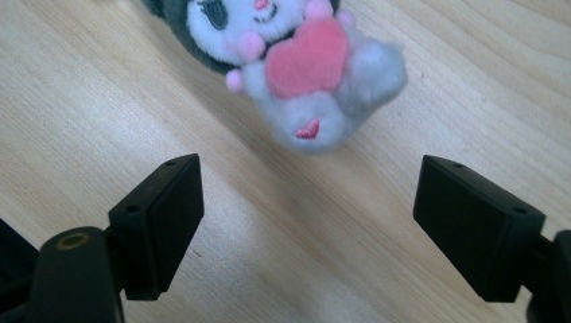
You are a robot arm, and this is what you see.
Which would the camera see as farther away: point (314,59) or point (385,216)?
Point (385,216) is the farther one.
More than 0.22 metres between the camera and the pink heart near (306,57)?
Nope.
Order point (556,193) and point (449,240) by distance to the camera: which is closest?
Point (449,240) is nearer.
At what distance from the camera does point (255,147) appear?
I'd estimate 0.147 metres.
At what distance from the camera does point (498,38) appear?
The camera is 0.144 metres from point (498,38).
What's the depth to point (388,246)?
0.147 metres or so.
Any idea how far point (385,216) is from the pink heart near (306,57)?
My estimate is 0.092 metres.
